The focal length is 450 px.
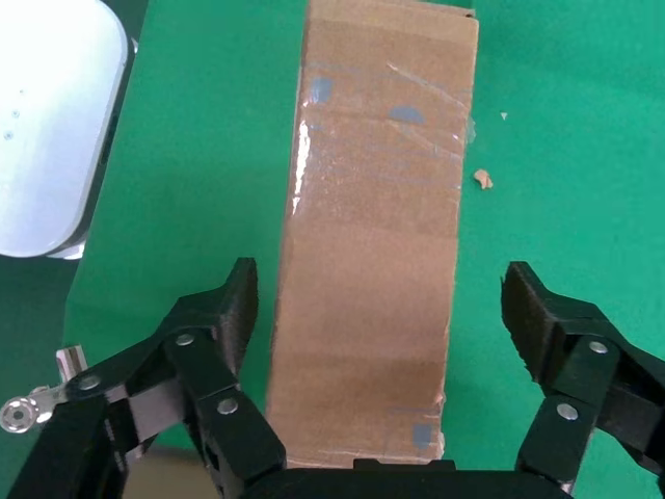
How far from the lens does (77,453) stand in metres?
0.078

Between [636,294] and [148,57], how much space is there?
0.471m

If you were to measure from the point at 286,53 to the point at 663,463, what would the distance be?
386 millimetres

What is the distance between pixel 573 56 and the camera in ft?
1.289

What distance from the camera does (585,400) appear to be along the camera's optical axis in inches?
3.42

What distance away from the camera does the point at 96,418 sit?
0.086 meters

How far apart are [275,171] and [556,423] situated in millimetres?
338

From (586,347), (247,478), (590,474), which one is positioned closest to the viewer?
(247,478)

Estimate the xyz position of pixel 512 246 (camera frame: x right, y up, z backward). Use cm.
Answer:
(15.7, 0.2, -38.7)

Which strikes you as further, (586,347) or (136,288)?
(136,288)

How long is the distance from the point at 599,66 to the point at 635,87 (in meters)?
0.038

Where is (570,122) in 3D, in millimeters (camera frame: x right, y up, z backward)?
(211, 113, -390)

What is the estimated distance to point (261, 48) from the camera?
395 millimetres

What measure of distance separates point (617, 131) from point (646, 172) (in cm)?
4.4

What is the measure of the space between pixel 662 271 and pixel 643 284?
2.0 centimetres

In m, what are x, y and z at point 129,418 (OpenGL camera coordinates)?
(-0.044, -0.036, -0.099)

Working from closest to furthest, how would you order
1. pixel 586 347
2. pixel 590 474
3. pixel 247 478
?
pixel 247 478 < pixel 586 347 < pixel 590 474

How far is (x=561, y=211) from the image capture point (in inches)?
15.20

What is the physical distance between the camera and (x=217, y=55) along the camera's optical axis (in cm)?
39.7

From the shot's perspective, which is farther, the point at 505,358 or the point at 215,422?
the point at 505,358

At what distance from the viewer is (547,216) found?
0.386m

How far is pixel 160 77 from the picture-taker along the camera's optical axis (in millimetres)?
398
